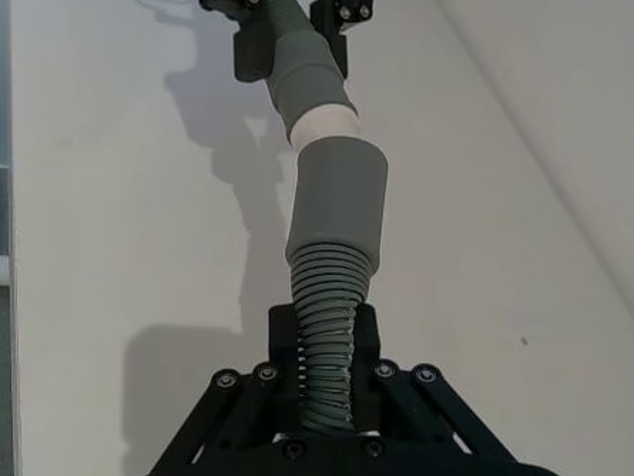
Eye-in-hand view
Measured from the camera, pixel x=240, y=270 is 30.9 cm away.
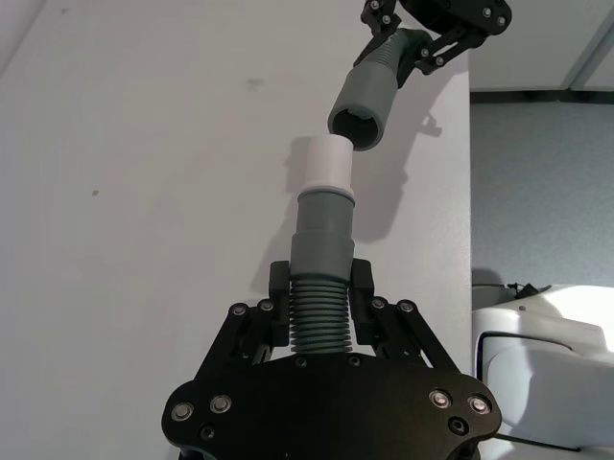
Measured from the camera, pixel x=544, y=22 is 127.2 cm away.
